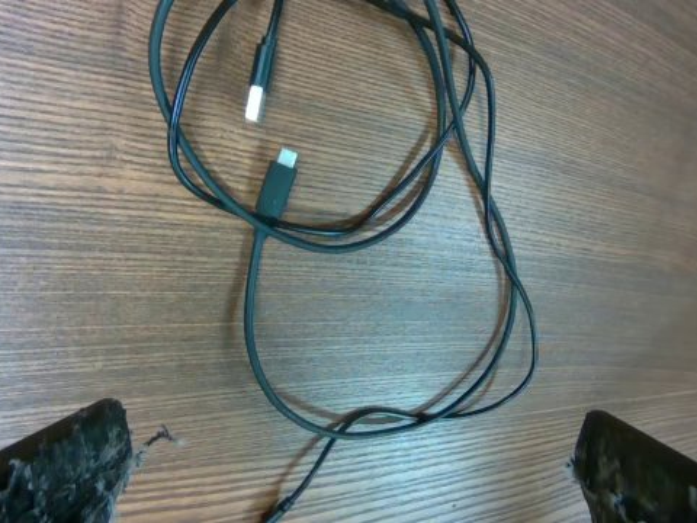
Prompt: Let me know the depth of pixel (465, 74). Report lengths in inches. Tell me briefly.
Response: From the lens, pixel (465, 74) is about 9.4 in away.

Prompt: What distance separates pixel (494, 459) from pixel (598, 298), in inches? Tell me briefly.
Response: The actual distance between pixel (494, 459) and pixel (598, 298) is close to 5.5 in.

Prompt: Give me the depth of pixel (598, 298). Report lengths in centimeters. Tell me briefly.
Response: Pixel (598, 298) is at a depth of 34.0 cm.

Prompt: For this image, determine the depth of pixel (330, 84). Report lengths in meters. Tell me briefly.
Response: In this image, the depth of pixel (330, 84) is roughly 0.210 m.

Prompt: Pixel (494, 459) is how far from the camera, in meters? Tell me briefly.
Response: In camera coordinates, pixel (494, 459) has a depth of 0.335 m.

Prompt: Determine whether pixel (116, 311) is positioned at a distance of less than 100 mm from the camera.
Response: No

